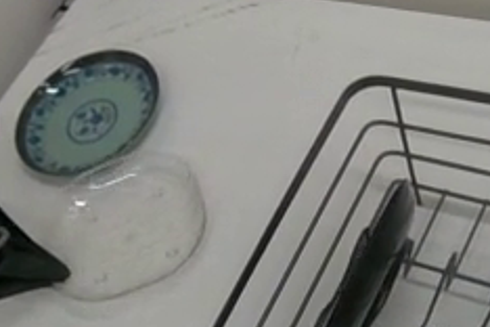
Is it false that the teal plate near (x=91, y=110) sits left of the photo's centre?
no

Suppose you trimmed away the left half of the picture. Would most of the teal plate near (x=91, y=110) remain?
no

